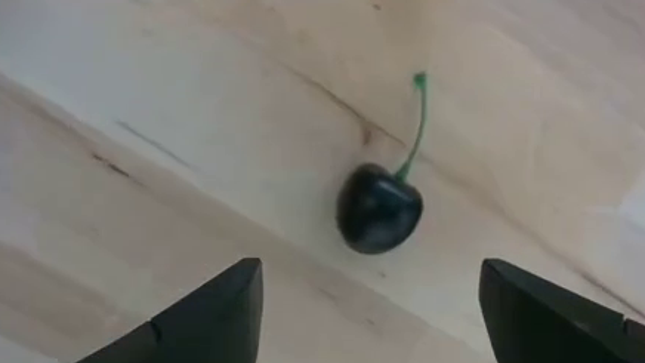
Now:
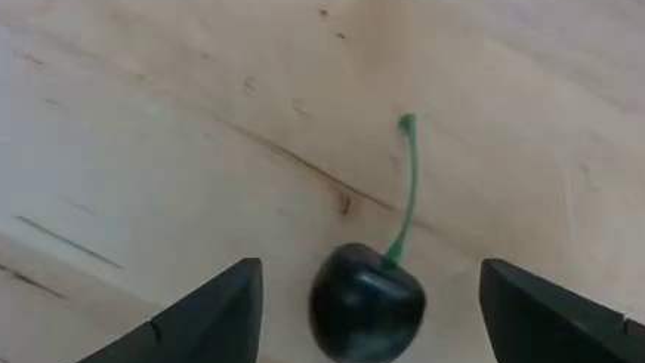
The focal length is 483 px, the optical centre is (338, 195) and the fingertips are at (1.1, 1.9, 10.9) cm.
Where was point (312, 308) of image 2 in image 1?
[338, 207]
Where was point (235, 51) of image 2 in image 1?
[295, 9]
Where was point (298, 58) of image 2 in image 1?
[342, 20]
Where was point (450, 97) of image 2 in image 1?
[453, 62]
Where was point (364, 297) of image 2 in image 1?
[378, 199]
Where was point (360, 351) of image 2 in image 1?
[371, 239]
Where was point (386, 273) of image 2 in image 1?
[397, 183]
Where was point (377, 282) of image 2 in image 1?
[391, 187]
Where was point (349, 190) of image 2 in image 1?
[372, 125]
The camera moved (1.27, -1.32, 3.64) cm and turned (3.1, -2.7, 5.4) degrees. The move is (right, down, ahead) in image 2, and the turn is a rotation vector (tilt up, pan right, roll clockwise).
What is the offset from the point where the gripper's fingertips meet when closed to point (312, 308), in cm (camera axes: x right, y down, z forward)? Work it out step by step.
Match in image 1: (338, 207)
Lens distortion: small
Corrected for the turn = (338, 207) rotated by (-3.1, 2.7, -5.4) degrees = (363, 232)
Disparity in y = 232 − 308 = -76 px
Pixels from centre = 232 − 195 = 37 px
Depth = (focal length × move down − pixels from centre × move ahead) / disparity = (483 × (-1.32) − 37 × 3.64) / (-76) = (-637.56 − 134.68) / (-76) = -772.24 / (-76) = 10.2 cm
Right of the camera = (x − centre x) × depth / focal length = (312 − 338) × 10.2 / 483 = -0.5 cm
Down from the camera = (y − centre y) × depth / focal length = (308 − 195) × 10.2 / 483 = 2.4 cm
From the fingertips = (right, down, depth) − fingertips = (-0.5, 2.4, 10.2) − (1.1, 1.9, 10.9) = (-1.6, 0.5, -0.7) cm
If I closed now, would that point be between the fingertips? yes
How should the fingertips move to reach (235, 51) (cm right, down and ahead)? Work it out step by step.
Match in image 1: (295, 9)
Lens distortion: small
Corrected for the turn = (295, 9) rotated by (-3.1, 2.7, -5.4) degrees = (303, 43)
Disparity in x = 303 − 235 = 68 px
Pixels from centre = 303 − 338 = -35 px
Depth = (focal length × move right − pixels from centre × move ahead) / disparity = (483 × 1.27 − (-35) × 3.64) / 68 = (613.41 − (-127.4)) / 68 = 740.81 / 68 = 10.9 cm
Right of the camera = (x − centre x) × depth / focal length = (235 − 338) × 10.9 / 483 = -2.3 cm
Down from the camera = (y − centre y) × depth / focal length = (51 − 195) × 10.9 / 483 = -3.2 cm
From the fingertips = (right, down, depth) − fingertips = (-2.3, -3.2, 10.9) − (1.1, 1.9, 10.9) = (-3.4, -5.1, 0.0) cm
If I closed now, would that point be between the fingertips? no
